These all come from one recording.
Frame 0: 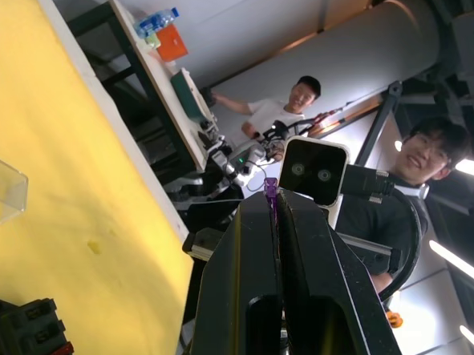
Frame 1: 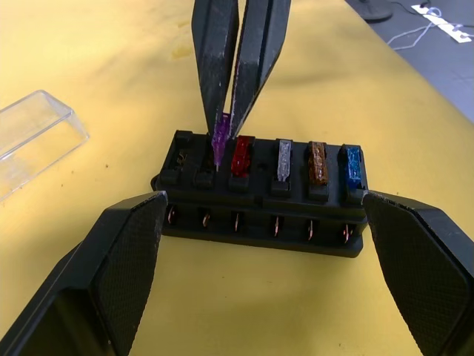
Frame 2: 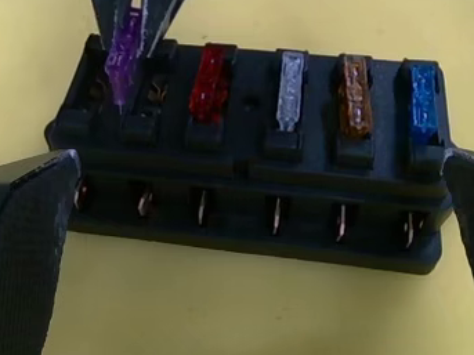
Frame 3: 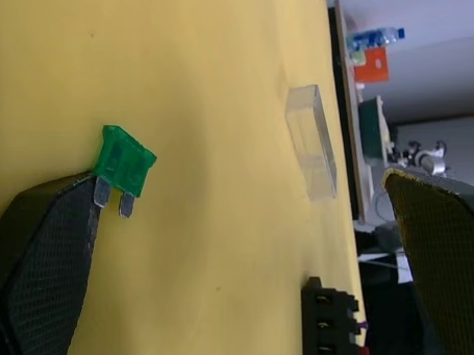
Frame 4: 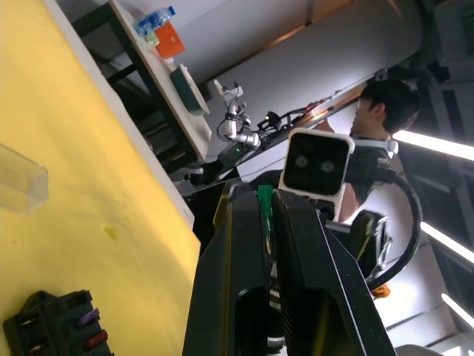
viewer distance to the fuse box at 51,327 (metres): 0.18
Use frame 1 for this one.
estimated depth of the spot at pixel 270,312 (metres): 0.12
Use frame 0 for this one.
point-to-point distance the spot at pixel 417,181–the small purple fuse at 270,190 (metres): 1.08
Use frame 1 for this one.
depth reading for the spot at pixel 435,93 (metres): 0.20
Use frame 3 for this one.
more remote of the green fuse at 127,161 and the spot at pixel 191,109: spot at pixel 191,109
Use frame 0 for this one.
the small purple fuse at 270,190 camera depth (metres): 0.10
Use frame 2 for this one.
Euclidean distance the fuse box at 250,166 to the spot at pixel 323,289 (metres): 0.04
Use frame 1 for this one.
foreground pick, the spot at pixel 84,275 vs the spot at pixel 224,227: spot at pixel 84,275
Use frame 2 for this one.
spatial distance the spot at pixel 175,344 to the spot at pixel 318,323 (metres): 0.03
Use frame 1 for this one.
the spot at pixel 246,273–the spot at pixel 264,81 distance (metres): 0.08
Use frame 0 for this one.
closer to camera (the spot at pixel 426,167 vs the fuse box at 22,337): fuse box at 22,337
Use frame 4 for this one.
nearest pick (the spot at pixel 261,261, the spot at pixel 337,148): spot at pixel 261,261
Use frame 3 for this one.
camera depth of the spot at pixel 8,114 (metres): 0.08
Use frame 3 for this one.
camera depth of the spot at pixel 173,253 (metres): 0.13
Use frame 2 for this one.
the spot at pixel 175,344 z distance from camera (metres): 0.13
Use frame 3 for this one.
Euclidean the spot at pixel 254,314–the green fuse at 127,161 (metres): 0.12
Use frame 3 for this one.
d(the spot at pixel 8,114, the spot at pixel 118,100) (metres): 0.04
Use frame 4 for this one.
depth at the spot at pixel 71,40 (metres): 0.55
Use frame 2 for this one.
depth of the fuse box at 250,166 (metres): 0.12
